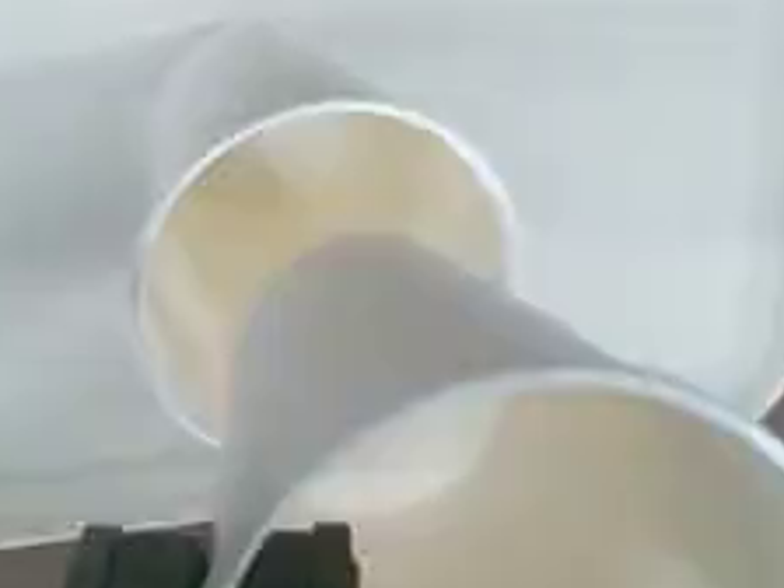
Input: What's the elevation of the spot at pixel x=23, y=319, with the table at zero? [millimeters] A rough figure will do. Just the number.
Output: 0
